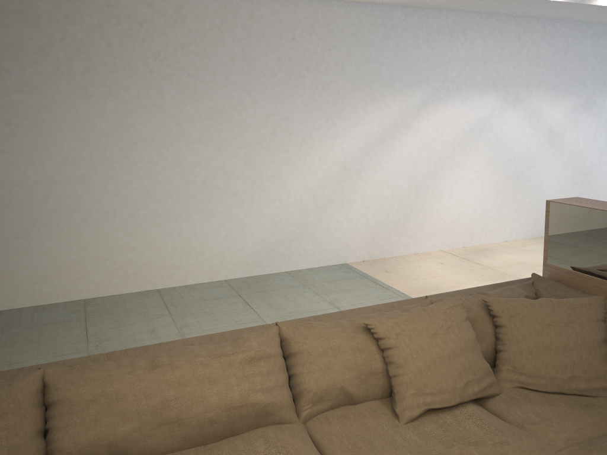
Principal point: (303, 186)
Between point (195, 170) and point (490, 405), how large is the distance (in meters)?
3.16

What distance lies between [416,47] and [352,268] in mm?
2287

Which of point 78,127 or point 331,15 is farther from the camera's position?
point 331,15

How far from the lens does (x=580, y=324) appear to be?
2021 millimetres

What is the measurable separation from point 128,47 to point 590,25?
5.22 m

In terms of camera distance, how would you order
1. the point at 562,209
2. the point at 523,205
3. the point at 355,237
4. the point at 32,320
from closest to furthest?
the point at 562,209
the point at 32,320
the point at 355,237
the point at 523,205

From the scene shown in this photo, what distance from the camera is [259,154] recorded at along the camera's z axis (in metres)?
4.71

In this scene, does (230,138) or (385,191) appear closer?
(230,138)

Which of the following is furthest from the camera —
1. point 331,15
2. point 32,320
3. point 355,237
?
point 355,237

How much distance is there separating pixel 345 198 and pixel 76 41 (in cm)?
271

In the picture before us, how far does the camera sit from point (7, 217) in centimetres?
396

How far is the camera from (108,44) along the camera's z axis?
4104 millimetres

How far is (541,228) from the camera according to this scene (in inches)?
245

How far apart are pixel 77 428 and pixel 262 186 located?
3.29m

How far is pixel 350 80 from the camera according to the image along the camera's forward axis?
4982mm

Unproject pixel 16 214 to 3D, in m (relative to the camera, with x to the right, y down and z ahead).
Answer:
(-2.18, 0.21, 3.98)

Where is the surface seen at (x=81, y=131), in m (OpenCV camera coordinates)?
(-1.74, -0.43, 4.10)

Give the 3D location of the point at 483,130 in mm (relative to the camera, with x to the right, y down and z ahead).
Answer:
(1963, -612, 5699)

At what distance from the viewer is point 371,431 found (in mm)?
1750

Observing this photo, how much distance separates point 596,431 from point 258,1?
12.9 ft

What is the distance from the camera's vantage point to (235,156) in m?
4.62

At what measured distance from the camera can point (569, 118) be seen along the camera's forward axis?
20.3ft

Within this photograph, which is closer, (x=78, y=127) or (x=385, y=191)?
(x=78, y=127)
